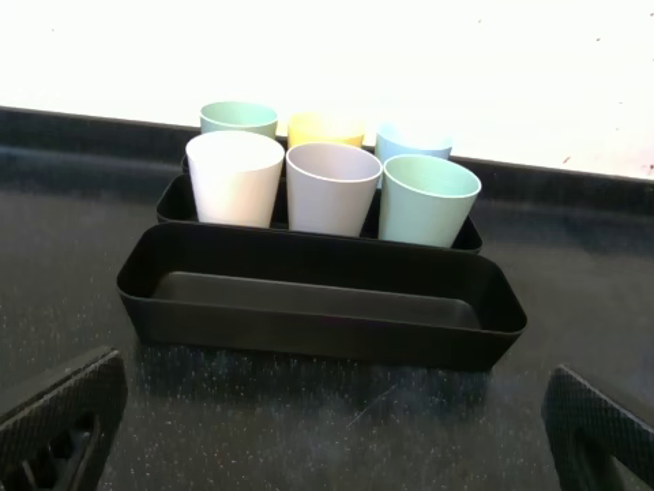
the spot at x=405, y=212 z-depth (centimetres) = 33.6
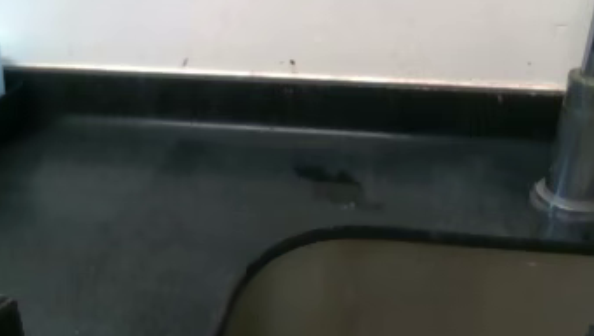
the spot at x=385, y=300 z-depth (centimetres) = 36.2
